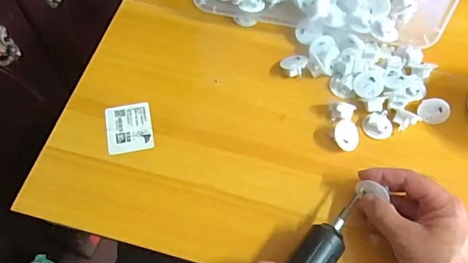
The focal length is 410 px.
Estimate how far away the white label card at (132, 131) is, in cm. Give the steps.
Opposite edges: (124, 105), (131, 152)
Physical span ≈ 5.4 cm
Span in the image = √((131 − 124)² + (152 − 105)²) = 48 px
Distance = focal length × physical span ÷ span in the image = 410 × 5.4 ÷ 48 = 46.1 cm
